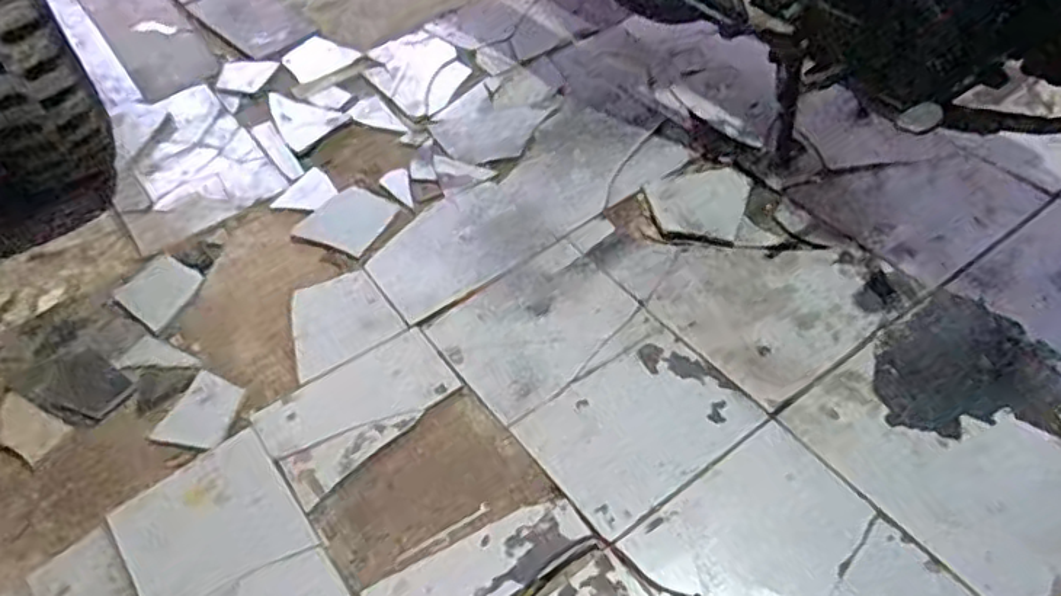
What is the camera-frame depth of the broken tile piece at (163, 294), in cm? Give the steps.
Edge pixels: (182, 262), (133, 317)
Physical size across the line of sight ≈ 11.1 cm
Size in pixels = √((182 - 133)² + (317 - 262)²) = 74 px
Focal length ≈ 820 px
Distance from the camera = focal length · physical size / size in pixels = 820 · 11.1 / 74 = 123.0 cm
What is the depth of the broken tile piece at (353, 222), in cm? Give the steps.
Edge pixels: (291, 233), (400, 207)
Physical size across the line of sight ≈ 18.0 cm
Size in pixels = √((400 - 291)² + (233 - 207)²) = 112 px
Distance from the camera = focal length · physical size / size in pixels = 820 · 18.0 / 112 = 131.8 cm
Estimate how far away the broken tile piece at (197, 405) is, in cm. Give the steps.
Edge pixels: (149, 438), (245, 390)
Physical size across the line of sight ≈ 14.3 cm
Size in pixels = √((245 - 149)² + (438 - 390)²) = 107 px
Distance from the camera = focal length · physical size / size in pixels = 820 · 14.3 / 107 = 109.6 cm
